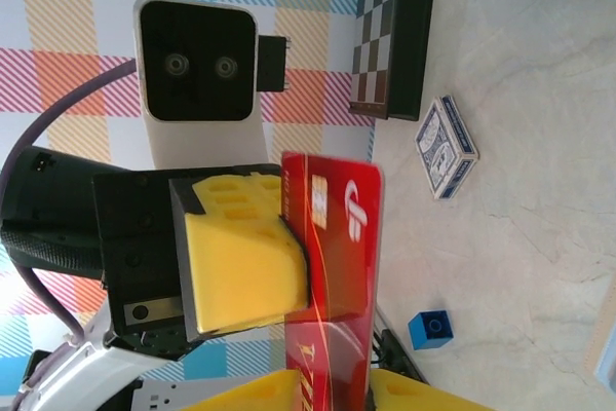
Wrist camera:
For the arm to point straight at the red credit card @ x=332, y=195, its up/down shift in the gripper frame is 0.044 m up.
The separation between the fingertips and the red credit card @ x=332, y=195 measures 0.045 m.
